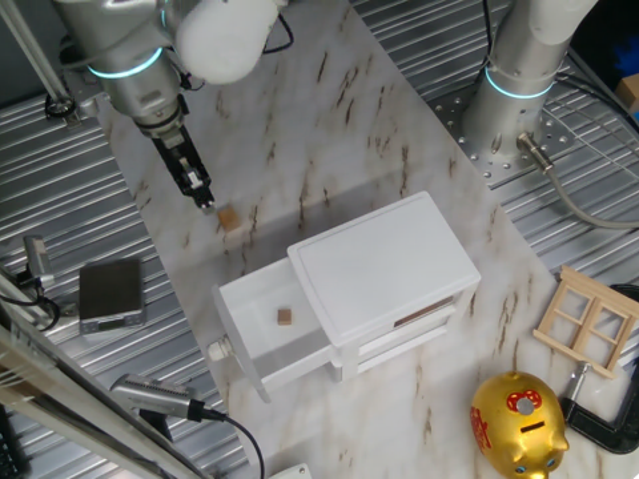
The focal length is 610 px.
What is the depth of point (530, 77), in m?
1.035
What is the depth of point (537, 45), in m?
0.971
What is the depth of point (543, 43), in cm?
96.5
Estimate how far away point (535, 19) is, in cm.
91.9
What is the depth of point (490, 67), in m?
1.076
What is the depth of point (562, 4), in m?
0.890
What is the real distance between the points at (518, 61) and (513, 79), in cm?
4.0
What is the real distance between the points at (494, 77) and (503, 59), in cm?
5.1
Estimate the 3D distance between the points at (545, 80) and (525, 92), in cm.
3.8
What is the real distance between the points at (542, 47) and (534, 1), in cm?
9.8
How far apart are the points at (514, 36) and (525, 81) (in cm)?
9.0
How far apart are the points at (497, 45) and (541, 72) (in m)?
0.086
